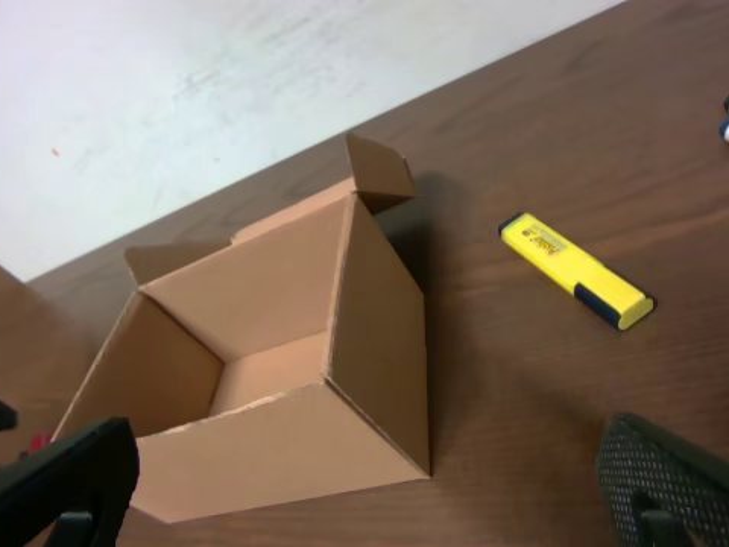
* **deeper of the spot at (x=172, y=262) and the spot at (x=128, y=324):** The spot at (x=172, y=262).
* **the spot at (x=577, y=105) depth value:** 41.4cm.
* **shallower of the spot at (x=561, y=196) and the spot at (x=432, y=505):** The spot at (x=432, y=505).
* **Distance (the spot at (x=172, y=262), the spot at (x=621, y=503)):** 38.1cm.
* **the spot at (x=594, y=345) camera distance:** 25.8cm.
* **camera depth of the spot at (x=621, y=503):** 8.7cm.
